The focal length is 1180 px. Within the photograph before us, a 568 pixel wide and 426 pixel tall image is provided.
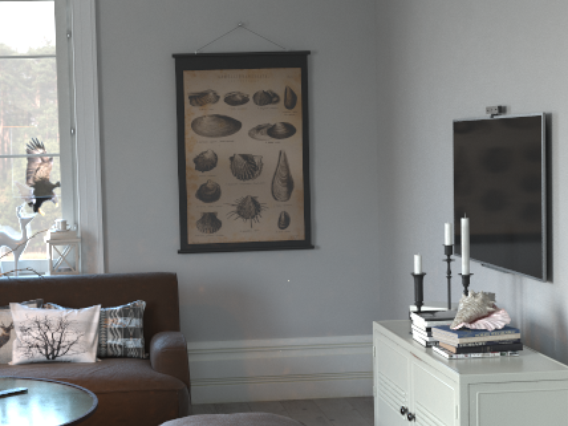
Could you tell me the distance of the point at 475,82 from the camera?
5.10 metres

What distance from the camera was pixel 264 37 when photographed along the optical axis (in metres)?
6.75

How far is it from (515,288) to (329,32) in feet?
8.44

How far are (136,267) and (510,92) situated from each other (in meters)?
2.77

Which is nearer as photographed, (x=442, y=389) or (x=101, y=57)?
(x=442, y=389)

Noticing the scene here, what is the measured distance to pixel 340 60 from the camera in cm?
682

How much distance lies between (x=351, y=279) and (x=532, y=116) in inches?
106

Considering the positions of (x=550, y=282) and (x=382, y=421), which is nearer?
(x=550, y=282)

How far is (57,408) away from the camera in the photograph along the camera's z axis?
14.8 feet

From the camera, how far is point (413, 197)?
6136mm

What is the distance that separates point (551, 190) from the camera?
14.1ft

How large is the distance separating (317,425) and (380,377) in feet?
5.13

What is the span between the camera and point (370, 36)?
685 centimetres

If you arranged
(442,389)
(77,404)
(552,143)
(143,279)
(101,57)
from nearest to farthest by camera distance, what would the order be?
(442,389) < (552,143) < (77,404) < (143,279) < (101,57)

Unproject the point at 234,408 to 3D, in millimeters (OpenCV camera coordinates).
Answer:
(-283, 1104, 6645)

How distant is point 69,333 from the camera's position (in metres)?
5.73

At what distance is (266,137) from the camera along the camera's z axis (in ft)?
22.1

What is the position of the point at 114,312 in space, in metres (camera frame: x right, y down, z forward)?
(-0.86, 0.50, 5.91)

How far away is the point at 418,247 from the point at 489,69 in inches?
54.6

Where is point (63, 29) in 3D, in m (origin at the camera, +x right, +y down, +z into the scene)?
(-1.25, -1.04, 6.60)

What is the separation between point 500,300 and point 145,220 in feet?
8.19

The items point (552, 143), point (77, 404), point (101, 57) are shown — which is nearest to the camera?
point (552, 143)

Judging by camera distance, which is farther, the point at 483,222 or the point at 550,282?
the point at 483,222
